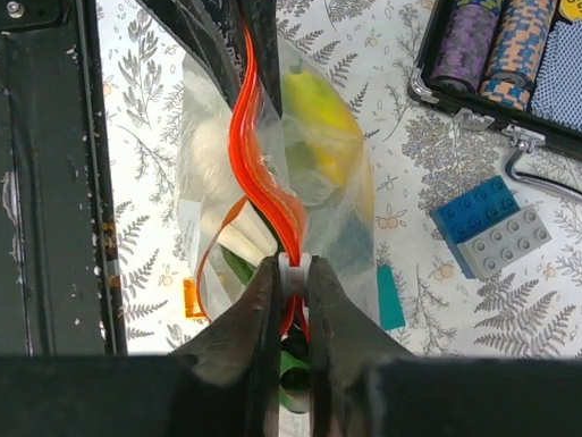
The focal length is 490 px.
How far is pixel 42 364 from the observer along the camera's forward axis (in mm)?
34

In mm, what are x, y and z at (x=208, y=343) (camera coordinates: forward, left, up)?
(83, 14, -21)

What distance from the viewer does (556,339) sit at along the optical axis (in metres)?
0.407

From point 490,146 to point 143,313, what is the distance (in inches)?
12.90

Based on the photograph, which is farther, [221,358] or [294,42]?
[294,42]

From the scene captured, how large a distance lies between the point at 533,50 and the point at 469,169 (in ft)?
0.353

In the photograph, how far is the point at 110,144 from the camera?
419mm

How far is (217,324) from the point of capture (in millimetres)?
93

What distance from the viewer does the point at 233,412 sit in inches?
1.90

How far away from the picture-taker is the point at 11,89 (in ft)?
1.381

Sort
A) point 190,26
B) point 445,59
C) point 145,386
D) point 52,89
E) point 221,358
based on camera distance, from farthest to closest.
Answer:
1. point 52,89
2. point 445,59
3. point 190,26
4. point 221,358
5. point 145,386

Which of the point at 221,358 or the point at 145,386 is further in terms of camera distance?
the point at 221,358

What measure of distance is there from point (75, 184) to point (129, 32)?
143mm

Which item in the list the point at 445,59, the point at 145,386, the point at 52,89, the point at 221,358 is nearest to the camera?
the point at 145,386

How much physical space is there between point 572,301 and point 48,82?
1.595 feet

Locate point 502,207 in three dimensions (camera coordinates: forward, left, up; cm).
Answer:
(39.9, -17.3, 0.9)

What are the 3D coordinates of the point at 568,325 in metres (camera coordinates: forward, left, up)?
(0.408, -0.234, -0.090)

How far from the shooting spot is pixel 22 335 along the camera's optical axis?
0.395m

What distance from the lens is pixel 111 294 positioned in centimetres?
40.5

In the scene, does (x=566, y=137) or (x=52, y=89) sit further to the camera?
(x=52, y=89)

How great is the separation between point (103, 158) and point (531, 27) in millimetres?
370

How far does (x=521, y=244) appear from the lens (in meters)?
0.373

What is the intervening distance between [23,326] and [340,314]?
1.251 feet
